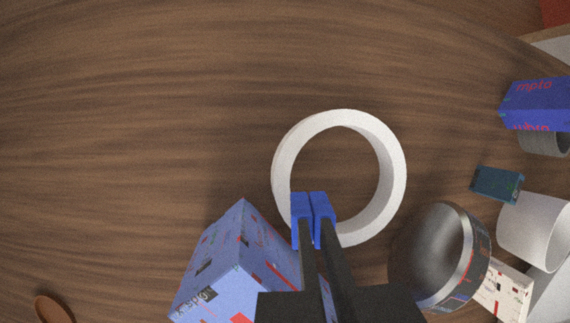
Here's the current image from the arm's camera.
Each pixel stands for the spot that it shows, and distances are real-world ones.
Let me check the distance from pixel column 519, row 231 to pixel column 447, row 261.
14.2 centimetres.
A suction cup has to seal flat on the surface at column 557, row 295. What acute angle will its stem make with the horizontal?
48 degrees.
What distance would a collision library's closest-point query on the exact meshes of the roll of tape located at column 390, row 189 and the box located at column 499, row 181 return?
9.2 centimetres.
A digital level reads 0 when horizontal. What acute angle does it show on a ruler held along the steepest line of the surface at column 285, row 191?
0 degrees.
